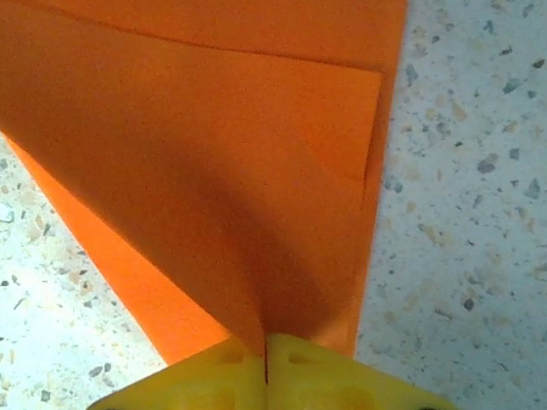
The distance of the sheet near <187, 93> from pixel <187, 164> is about 0.015 m.
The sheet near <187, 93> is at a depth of 0.097 m.
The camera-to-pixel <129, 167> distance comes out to 0.097 m.
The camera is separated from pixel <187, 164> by 0.096 m.
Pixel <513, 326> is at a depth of 0.094 m.
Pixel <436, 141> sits 0.096 m from the camera.
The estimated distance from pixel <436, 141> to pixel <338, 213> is 0.025 m.
